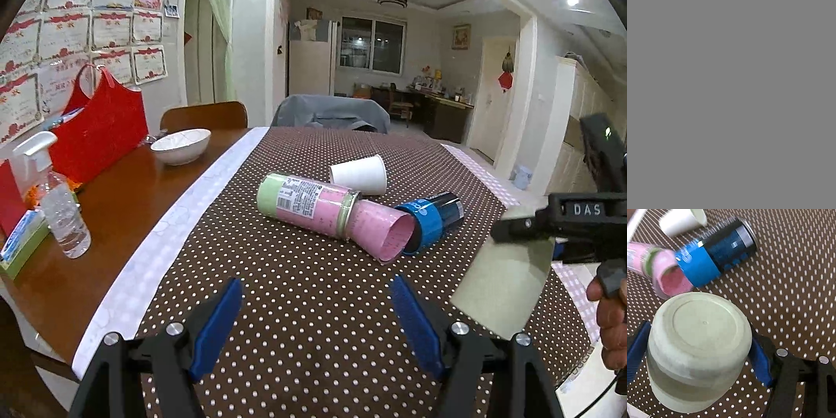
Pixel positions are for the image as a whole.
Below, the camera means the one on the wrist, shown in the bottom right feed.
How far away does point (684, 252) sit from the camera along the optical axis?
0.634 ft

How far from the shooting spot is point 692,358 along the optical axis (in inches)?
3.17

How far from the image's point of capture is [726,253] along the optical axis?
0.192 metres

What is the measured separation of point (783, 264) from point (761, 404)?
0.190 m

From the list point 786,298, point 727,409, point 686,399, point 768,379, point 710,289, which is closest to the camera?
point 768,379

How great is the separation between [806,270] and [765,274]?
6.2cm

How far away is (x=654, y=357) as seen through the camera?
0.085m

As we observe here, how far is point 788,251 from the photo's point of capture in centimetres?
21.8

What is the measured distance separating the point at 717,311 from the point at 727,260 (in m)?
0.115

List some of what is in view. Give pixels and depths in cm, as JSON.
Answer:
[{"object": "pale green cup", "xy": [699, 341], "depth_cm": 8.9}, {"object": "dotted tablecloth", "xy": [809, 290], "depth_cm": 19.4}, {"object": "blue can", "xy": [720, 255], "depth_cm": 19.2}]

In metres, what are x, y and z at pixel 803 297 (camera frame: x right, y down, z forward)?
(0.097, -0.016, 0.194)

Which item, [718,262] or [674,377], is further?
[718,262]

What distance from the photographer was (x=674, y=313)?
3.79 inches

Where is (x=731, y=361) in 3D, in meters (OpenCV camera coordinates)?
(0.001, 0.028, 0.087)

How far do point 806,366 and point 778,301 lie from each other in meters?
0.131

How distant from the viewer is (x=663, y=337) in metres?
0.083

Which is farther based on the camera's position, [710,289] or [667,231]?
[667,231]

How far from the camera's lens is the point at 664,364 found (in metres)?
0.082
